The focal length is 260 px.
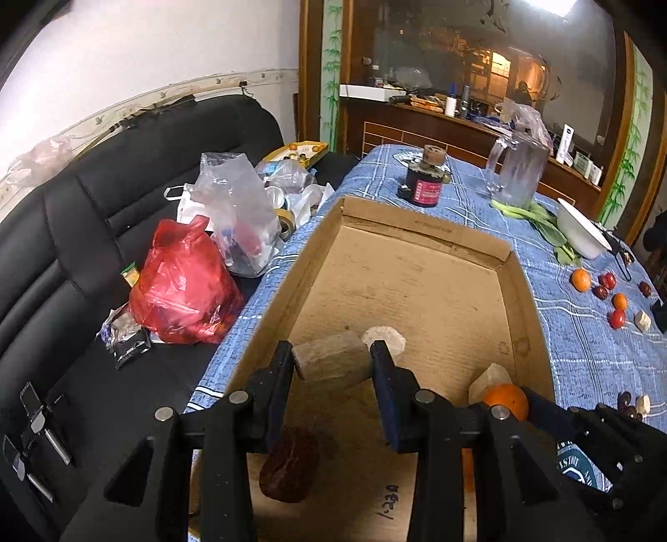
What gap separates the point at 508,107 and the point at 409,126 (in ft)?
1.480

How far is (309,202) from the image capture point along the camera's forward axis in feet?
2.732

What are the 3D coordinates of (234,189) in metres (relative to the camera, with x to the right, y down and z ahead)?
(-0.219, -0.206, 0.521)

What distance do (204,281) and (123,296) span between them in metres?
0.377

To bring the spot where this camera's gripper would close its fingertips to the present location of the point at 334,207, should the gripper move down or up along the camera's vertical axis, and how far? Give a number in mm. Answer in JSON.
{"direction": "up", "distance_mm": 106}

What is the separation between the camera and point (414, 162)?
13.49 inches

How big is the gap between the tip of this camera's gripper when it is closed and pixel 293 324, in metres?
0.062

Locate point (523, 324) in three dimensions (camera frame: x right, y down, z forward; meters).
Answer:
(0.174, 0.040, 0.183)

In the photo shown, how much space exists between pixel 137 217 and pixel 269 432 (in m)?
0.837

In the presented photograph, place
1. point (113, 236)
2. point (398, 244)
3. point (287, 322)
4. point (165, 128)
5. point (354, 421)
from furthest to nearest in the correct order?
point (165, 128) → point (113, 236) → point (398, 244) → point (287, 322) → point (354, 421)

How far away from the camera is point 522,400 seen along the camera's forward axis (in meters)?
0.103

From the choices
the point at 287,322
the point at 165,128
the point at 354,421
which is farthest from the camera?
the point at 165,128

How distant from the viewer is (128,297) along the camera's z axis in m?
0.600

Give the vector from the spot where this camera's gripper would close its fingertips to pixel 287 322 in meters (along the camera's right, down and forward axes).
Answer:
(-0.031, -0.006, 0.047)

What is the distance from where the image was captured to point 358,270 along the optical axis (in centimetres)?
23.5

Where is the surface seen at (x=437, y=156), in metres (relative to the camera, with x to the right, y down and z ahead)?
(0.144, -0.169, 0.299)

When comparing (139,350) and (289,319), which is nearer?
(289,319)

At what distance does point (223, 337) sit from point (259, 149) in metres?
0.806

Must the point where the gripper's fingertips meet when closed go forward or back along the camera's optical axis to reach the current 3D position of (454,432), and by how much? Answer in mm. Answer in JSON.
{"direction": "back", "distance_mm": 72}

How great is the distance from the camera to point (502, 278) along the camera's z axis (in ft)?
0.787

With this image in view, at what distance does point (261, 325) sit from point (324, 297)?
7.4cm

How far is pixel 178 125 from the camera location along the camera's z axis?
674 millimetres

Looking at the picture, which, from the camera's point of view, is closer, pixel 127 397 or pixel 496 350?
pixel 496 350

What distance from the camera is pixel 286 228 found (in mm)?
759

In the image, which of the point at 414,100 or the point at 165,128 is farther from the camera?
the point at 414,100

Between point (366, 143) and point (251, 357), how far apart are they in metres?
1.149

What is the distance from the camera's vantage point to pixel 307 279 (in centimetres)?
20.6
